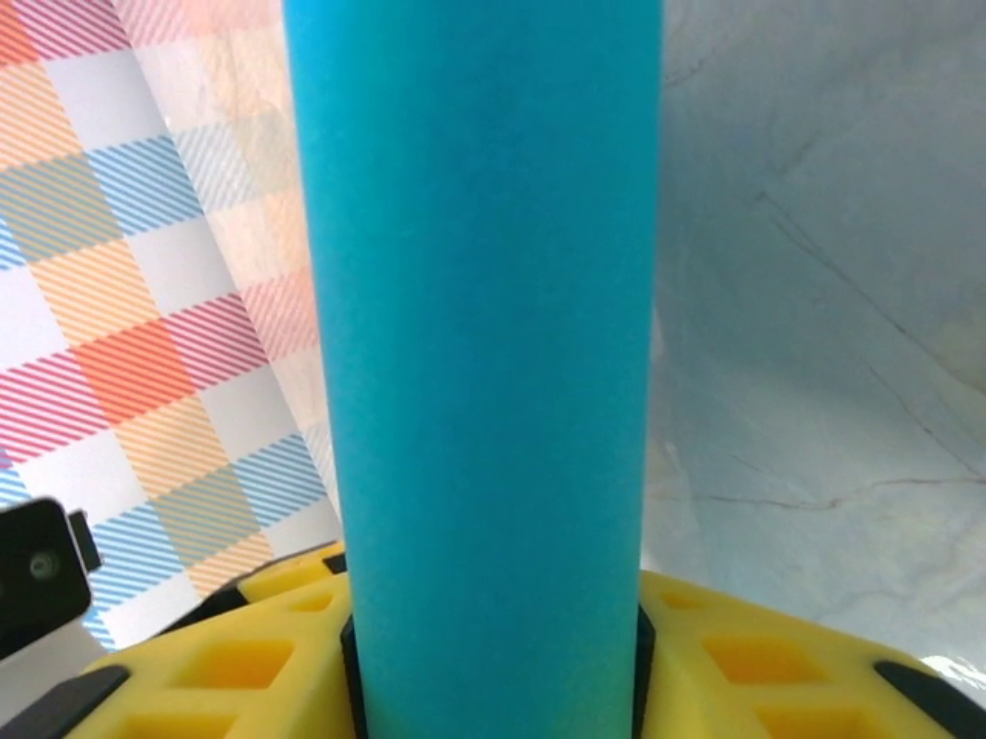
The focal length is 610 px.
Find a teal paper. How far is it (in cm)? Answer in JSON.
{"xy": [478, 134], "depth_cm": 4.9}
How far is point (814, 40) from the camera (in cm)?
8.3
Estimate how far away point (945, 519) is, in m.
0.095
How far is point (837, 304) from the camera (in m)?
0.096
